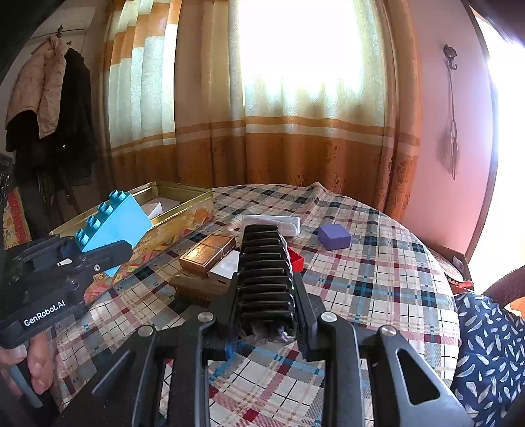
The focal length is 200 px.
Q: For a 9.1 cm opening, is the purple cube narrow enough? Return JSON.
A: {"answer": true}
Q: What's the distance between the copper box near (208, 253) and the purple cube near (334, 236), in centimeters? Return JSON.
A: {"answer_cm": 16.7}
